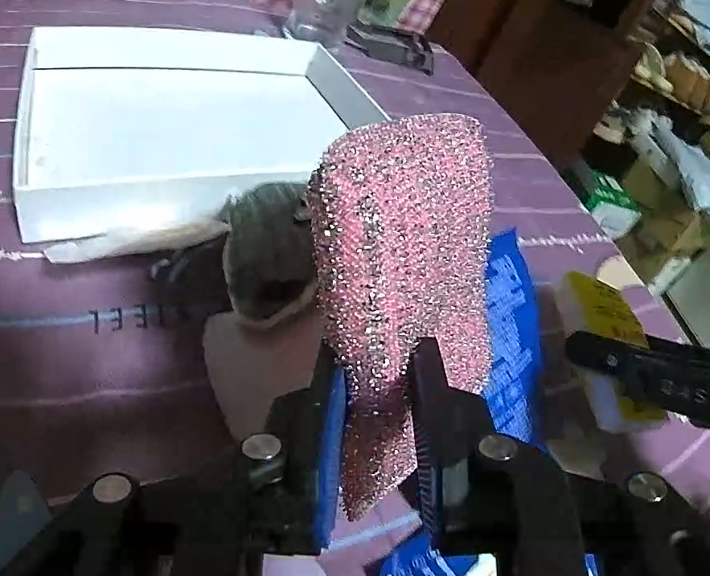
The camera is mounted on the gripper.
Q1. Between the purple tablecloth located at (60, 328) and the pink glittery scrubbing sponge located at (404, 248), which is at greater depth?
A. the purple tablecloth
B. the pink glittery scrubbing sponge
A1. A

Q2. Between the surface at (334, 10) and the open white box located at (172, 123), which is at greater depth?
A. the open white box located at (172, 123)
B. the surface at (334, 10)
A2. B

Q3. Between the surface at (1, 382) and the surface at (244, 511), which is at greater depth?
A. the surface at (244, 511)
B. the surface at (1, 382)
A3. B

